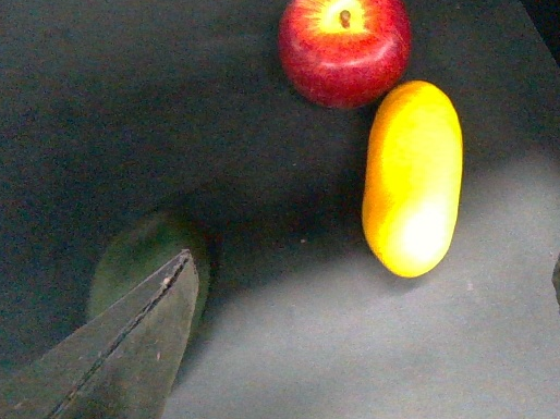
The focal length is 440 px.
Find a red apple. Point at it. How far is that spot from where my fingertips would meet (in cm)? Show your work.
Where the fingertips would meet: pixel (366, 261), depth ≈ 10.0 cm
Red apple: pixel (344, 36), depth ≈ 23.7 cm
Ahead = object depth - fingertip depth = 23.7 - 10.0 = 13.7 cm
Right of the fingertips ≈ -0.1 cm
Down from the fingertips ≈ -9.2 cm
Total distance = √(ahead² + right² + down²) = √(13.7² + (-0.1)² + (-9.2)²) = 16.5 cm
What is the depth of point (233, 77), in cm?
29.5
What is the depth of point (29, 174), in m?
0.269
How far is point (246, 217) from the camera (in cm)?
26.8
